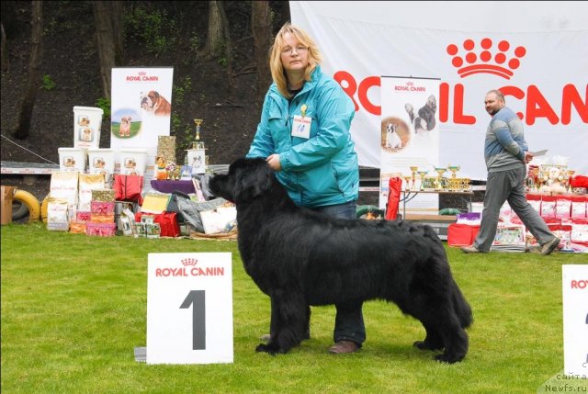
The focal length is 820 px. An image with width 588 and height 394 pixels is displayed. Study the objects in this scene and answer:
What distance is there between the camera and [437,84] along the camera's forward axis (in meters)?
10.0

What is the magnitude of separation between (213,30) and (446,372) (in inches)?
559

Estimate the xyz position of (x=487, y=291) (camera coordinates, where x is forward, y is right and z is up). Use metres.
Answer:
(6.40, 1.52, -0.74)

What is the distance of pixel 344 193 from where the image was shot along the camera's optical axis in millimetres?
4402

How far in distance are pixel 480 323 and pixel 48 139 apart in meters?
11.5

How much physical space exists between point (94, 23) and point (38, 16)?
5.02 meters

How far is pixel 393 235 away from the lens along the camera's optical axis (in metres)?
4.06

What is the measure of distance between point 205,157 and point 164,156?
498 millimetres

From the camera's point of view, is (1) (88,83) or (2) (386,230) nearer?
(2) (386,230)

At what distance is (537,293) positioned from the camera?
20.8 feet

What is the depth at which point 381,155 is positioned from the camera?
10.1 m

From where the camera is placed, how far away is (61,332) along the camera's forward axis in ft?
15.6

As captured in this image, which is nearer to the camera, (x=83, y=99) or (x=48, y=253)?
(x=48, y=253)

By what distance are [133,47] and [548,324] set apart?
1424 centimetres

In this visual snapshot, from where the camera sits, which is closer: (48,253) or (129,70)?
(48,253)

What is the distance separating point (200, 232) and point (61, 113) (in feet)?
25.6

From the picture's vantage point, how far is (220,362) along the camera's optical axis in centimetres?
400

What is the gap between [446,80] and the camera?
11117 mm

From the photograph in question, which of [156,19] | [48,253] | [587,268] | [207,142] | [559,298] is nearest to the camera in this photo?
[587,268]

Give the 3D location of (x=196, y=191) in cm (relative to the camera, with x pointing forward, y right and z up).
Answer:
(970, -116, 7)

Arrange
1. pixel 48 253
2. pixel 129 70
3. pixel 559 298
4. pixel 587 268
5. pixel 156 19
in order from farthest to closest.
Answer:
pixel 156 19 > pixel 129 70 > pixel 48 253 > pixel 559 298 > pixel 587 268

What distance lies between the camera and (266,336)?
15.2 feet

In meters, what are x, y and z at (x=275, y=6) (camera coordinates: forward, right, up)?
(17.92, -0.41, 4.18)
